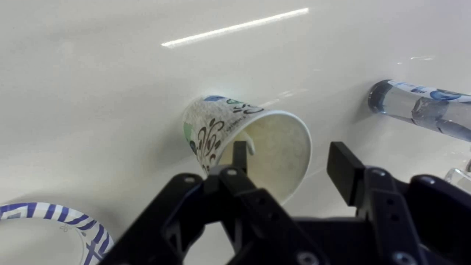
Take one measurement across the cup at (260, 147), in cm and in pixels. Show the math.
Physical size ≈ 12.8 cm
Endpoints: (183, 117), (308, 167)
Size in pixels = sqrt((308 - 183)^2 + (167 - 117)^2) = 135 px
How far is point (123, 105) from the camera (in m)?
0.245
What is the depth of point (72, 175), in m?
0.246
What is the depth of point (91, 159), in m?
0.248
